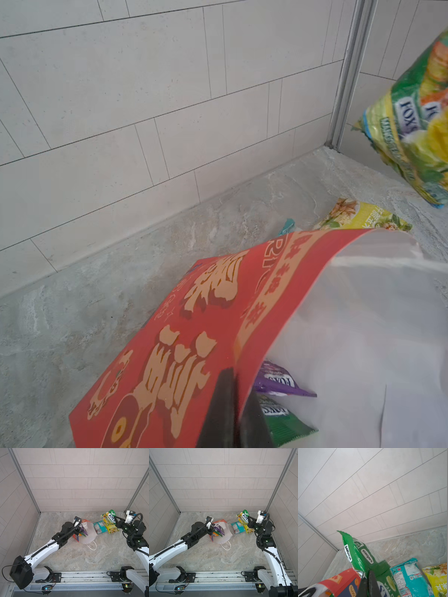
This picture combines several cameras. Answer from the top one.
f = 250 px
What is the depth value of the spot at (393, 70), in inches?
~24.5 inches
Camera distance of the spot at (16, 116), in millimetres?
~381 millimetres
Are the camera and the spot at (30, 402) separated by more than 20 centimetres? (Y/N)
Y
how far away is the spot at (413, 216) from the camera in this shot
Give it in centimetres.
~49.1 centimetres
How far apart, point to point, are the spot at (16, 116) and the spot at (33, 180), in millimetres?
~95 millimetres
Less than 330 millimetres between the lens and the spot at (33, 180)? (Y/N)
N
